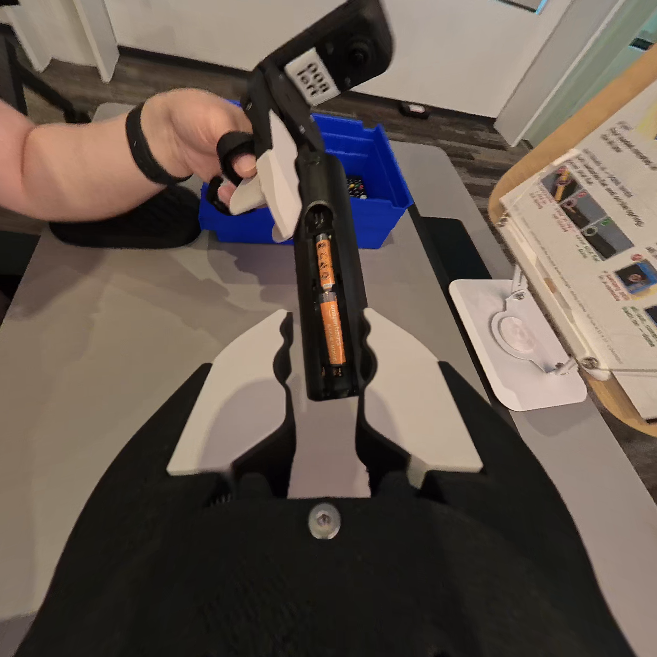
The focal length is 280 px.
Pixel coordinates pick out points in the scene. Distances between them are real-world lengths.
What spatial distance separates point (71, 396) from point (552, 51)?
3789 millimetres

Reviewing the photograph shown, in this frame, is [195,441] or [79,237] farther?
[79,237]

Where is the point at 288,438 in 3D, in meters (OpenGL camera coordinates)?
(-0.011, -0.030, -0.075)

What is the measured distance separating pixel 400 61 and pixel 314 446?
10.398 feet

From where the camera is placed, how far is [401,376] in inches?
3.49

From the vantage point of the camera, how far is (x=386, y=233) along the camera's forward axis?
44.3cm

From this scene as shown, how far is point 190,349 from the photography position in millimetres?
331

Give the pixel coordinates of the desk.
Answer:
(124, 320)

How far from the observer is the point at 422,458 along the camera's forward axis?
64 mm

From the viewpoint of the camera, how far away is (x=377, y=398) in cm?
8.1

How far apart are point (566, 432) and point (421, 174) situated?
57.2 centimetres

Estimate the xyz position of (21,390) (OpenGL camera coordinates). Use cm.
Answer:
(-30.8, -6.2, -27.6)

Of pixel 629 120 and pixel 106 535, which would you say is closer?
pixel 106 535

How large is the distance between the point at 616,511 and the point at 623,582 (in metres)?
0.072

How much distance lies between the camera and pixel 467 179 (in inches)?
86.02

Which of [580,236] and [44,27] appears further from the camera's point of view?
[44,27]

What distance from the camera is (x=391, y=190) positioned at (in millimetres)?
438

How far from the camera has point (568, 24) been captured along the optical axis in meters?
2.189
